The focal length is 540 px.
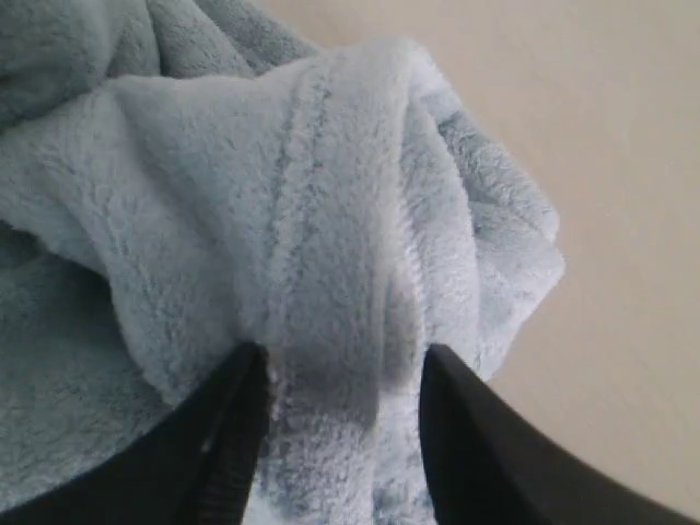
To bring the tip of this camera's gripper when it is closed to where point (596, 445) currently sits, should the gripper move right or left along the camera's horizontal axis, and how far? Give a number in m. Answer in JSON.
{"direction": "right", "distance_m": 0.081}

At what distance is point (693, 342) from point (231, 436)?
174 mm

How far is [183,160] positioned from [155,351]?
0.134ft

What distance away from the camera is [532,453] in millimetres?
75

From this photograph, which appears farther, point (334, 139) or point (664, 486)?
point (664, 486)

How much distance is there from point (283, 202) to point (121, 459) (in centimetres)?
5.6

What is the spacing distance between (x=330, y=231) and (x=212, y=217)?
2.6cm

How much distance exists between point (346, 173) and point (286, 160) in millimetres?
13

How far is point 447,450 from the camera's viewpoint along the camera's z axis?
95mm

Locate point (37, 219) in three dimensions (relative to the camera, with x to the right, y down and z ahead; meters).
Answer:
(-0.068, -0.005, 0.119)

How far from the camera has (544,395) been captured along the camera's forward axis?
0.180m

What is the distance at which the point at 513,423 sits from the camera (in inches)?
3.30

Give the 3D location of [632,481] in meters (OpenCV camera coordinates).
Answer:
(0.090, 0.076, 0.172)

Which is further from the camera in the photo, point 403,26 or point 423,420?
point 403,26

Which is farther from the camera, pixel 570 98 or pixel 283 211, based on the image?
pixel 570 98

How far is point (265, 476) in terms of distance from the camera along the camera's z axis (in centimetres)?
11.2

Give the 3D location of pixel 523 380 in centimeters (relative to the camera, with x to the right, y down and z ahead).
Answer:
(5.9, 4.7, 18.1)

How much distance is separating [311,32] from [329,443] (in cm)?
16.6

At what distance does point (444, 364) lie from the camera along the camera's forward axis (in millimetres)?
103

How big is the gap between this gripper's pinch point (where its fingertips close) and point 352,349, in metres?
0.013

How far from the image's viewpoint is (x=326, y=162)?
0.114 metres

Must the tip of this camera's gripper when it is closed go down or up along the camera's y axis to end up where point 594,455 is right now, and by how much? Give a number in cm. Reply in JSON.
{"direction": "down", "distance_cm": 3.7}

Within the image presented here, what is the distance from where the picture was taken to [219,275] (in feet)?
0.380

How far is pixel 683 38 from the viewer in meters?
0.238

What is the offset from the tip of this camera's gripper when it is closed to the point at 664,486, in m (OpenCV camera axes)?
(0.100, 0.046, 0.051)
